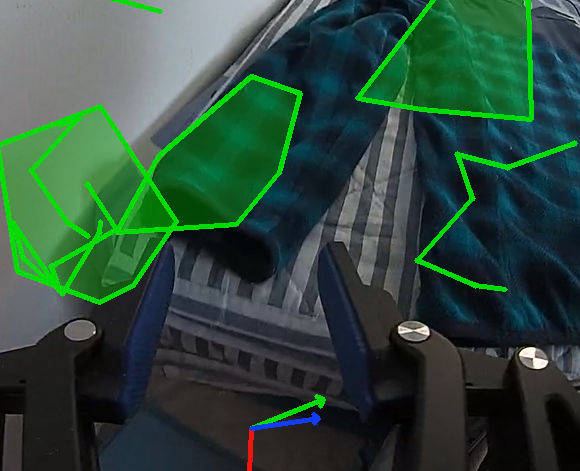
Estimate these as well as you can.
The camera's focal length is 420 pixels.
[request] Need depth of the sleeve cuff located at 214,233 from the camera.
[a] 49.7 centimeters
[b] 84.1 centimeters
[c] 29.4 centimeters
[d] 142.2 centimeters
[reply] c
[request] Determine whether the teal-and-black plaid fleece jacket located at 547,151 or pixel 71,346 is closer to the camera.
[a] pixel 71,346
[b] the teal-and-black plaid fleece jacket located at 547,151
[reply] a
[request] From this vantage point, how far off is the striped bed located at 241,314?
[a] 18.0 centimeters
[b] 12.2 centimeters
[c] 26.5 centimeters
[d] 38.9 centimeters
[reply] c
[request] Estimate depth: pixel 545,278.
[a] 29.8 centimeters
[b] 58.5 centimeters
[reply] a
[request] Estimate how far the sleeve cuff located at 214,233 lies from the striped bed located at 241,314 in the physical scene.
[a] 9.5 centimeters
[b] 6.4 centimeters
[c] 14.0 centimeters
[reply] b
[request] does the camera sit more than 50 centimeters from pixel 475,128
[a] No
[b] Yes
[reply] a
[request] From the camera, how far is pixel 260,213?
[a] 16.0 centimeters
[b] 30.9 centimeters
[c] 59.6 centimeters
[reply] b
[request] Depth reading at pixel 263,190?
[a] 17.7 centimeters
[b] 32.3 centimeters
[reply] b
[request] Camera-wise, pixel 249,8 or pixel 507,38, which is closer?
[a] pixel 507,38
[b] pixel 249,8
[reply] b
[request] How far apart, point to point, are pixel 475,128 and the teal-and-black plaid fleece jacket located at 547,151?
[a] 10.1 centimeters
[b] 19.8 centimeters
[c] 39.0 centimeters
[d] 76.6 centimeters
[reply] a
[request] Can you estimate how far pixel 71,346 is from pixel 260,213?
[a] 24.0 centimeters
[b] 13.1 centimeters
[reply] a
